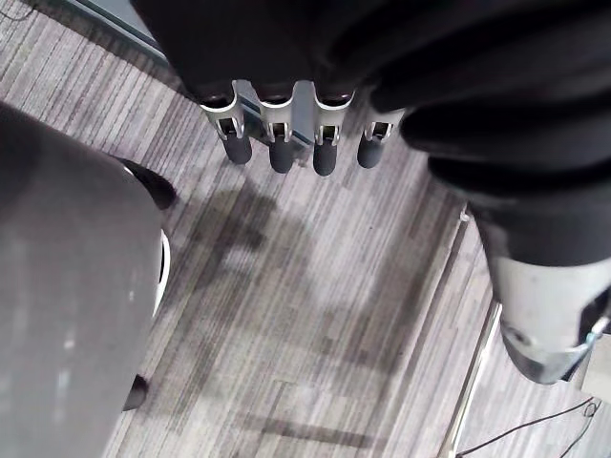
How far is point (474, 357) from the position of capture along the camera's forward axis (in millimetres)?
657

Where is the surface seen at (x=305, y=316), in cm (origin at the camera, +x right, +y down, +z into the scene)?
(-1.9, 17.2, 63.4)

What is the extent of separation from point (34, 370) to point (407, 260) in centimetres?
68.9

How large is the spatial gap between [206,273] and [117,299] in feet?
1.312

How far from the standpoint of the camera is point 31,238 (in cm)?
12.3

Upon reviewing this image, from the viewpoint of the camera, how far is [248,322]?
590 millimetres

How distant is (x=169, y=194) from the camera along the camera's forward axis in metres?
0.519

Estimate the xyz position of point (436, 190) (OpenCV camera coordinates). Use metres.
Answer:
(0.308, -0.119, 0.732)

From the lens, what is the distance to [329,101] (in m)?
0.129

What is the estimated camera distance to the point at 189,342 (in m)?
0.553

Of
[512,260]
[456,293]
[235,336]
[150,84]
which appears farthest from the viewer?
[456,293]

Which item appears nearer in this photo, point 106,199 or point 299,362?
point 106,199

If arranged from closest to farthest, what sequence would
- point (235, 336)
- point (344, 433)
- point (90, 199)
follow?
point (90, 199), point (235, 336), point (344, 433)

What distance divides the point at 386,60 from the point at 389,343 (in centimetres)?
74.5

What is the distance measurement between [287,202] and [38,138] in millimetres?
471

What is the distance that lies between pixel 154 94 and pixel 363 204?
452 mm

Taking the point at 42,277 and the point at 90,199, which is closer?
the point at 42,277

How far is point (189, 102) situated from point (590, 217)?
579 mm

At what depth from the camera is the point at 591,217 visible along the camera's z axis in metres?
0.077

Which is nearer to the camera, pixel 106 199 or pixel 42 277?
pixel 42 277

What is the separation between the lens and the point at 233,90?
0.107 m

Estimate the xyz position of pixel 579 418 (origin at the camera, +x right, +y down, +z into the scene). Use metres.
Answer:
(0.989, 0.675, 1.072)

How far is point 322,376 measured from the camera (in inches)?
25.98
